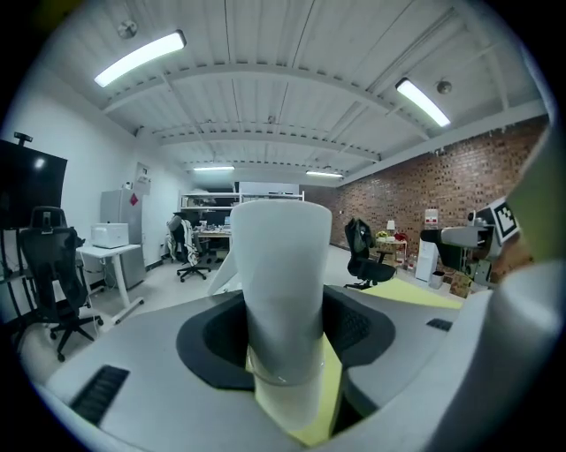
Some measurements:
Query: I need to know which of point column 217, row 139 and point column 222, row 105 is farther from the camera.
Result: point column 217, row 139
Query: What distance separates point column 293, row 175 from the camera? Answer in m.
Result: 4.5 meters
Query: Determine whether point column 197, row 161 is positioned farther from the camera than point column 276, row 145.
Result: yes
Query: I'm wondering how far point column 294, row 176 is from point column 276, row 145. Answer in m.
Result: 1.7 meters
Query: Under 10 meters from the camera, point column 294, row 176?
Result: yes
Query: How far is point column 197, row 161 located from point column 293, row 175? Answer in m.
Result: 3.1 meters
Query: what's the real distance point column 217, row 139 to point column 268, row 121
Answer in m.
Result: 1.1 meters
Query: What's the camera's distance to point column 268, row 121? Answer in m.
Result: 2.1 meters
